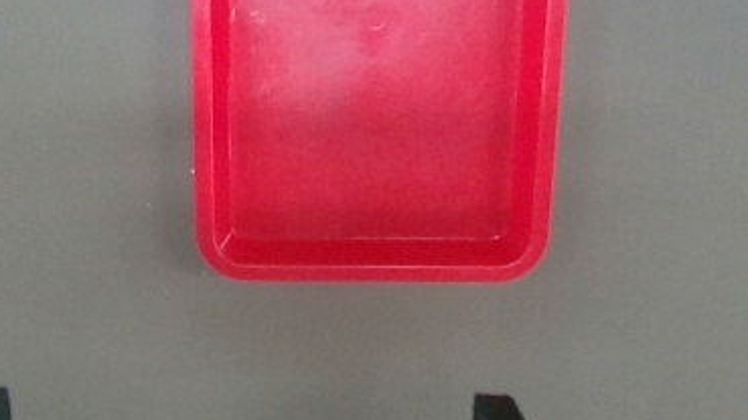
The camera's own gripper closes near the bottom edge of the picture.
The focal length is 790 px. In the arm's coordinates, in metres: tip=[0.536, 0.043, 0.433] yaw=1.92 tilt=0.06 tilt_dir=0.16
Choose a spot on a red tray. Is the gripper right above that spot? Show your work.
Red tray: at (376, 51)
Going straight down, the gripper lands at: (287, 104)
Gap right in the picture ≈ 0.067 m
Gap up in the picture ≈ 0.040 m
Picture right, in the arm's axes = (cos(yaw), sin(yaw)) = (cos(1.92), sin(1.92)) = (-0.342, 0.940)
Picture up, in the arm's axes = (-sin(yaw), cos(yaw)) = (-0.940, -0.342)
Move = gap right * picture right + gap up * picture up = 0.067 * (-0.342, 0.940) + 0.040 * (-0.940, -0.342) = (-0.061, 0.049) m
Goal = tip + move = (0.536, 0.043) + (-0.061, 0.049) = (0.475, 0.092) m
Length of the move = sqrt((-0.061)^2 + 0.049^2) = 0.078 m
Lined up (within 0.02 m)? 0.078 >= 0.02, so no
